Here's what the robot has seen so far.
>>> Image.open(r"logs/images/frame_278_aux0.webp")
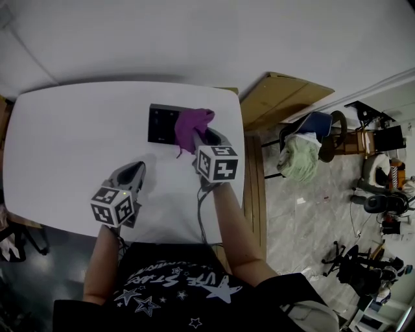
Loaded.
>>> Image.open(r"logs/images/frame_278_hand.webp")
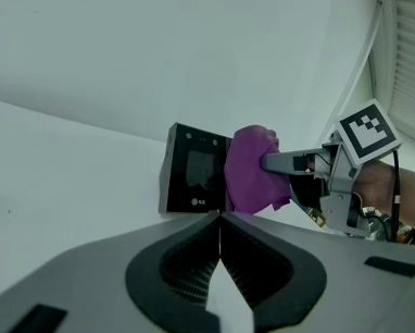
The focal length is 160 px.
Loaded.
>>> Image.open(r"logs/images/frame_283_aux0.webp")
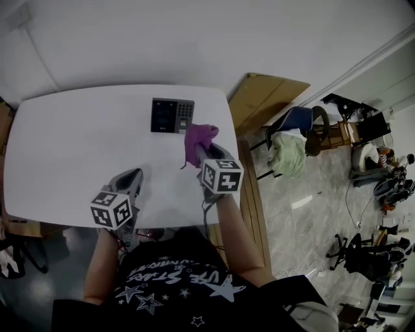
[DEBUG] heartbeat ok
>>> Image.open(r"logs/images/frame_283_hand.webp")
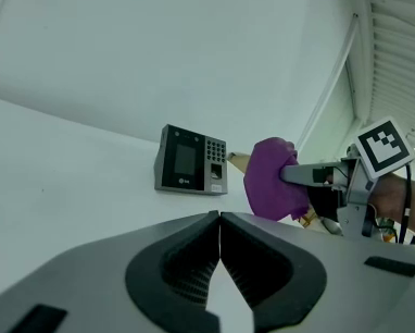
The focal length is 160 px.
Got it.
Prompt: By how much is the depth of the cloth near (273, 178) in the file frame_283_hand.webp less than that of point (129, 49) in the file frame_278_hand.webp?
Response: 6.1 cm

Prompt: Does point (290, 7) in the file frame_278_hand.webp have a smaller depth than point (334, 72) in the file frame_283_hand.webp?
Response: Yes

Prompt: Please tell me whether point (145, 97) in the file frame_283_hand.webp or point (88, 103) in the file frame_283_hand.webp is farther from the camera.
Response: Point (145, 97) in the file frame_283_hand.webp

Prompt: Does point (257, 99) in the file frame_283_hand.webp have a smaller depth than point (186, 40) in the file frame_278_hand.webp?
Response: No

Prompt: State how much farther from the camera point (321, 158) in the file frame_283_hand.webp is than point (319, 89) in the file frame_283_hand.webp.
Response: 172.8 cm

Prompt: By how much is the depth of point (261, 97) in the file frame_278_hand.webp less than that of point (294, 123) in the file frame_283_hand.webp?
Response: 57.8 cm

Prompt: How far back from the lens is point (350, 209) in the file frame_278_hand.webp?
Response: 17.2 cm

